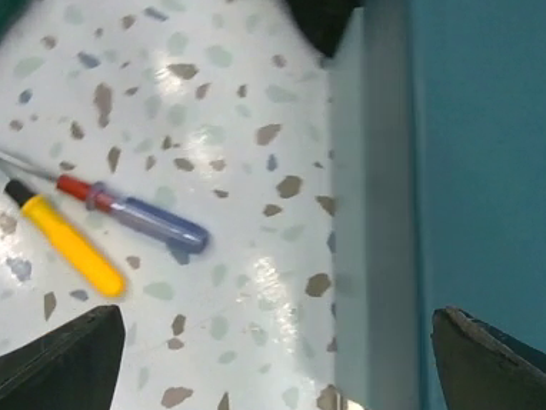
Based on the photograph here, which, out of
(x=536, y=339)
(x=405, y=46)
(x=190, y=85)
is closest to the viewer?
(x=536, y=339)

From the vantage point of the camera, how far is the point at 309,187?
398 mm

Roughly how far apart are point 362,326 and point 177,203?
154mm

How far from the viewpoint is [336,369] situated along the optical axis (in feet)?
1.20

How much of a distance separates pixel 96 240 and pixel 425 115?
233 millimetres

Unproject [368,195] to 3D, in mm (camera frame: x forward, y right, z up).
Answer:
(308, 52, 5)

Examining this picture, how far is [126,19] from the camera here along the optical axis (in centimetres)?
40.9

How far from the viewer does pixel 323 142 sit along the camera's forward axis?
0.41 meters

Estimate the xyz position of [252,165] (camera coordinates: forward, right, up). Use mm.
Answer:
(397, -14, 27)

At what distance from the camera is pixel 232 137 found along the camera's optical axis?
0.40 metres

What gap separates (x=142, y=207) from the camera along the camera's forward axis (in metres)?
0.37

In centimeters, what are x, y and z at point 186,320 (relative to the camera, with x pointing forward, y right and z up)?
(37.0, -5.8, -7.7)

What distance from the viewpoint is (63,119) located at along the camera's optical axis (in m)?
0.39

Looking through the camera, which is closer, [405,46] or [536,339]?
[536,339]

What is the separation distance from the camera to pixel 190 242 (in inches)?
14.42

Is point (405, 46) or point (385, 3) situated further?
point (385, 3)

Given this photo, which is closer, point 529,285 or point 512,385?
point 512,385

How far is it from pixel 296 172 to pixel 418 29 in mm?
165

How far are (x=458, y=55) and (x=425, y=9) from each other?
0.03 m

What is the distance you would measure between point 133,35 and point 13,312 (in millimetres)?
207

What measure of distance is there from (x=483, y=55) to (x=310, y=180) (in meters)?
0.17

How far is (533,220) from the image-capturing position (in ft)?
0.79

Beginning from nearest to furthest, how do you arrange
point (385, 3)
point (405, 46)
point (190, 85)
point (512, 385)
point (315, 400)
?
point (512, 385) < point (405, 46) < point (385, 3) < point (315, 400) < point (190, 85)
